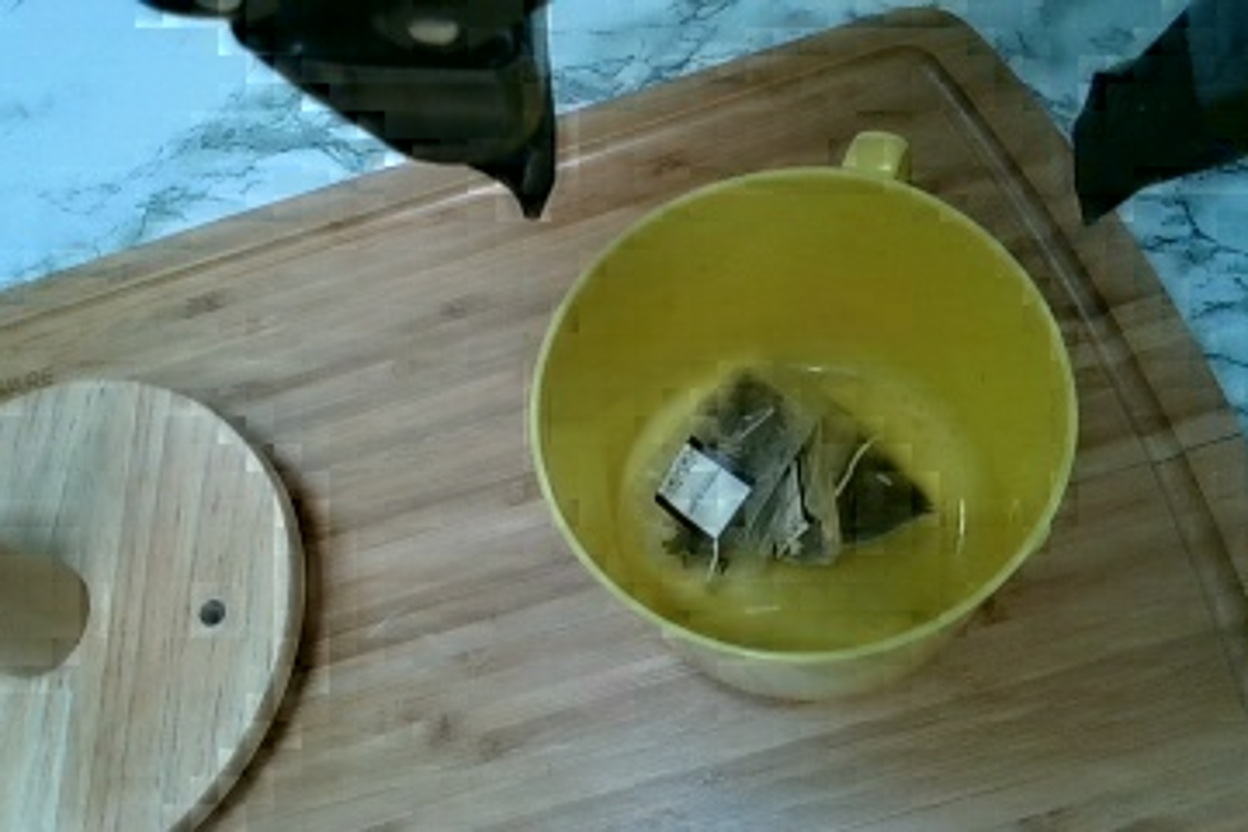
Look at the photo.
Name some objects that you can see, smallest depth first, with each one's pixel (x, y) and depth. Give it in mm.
yellow mug: [851, 275]; 259 mm
tea bag: [767, 469]; 264 mm

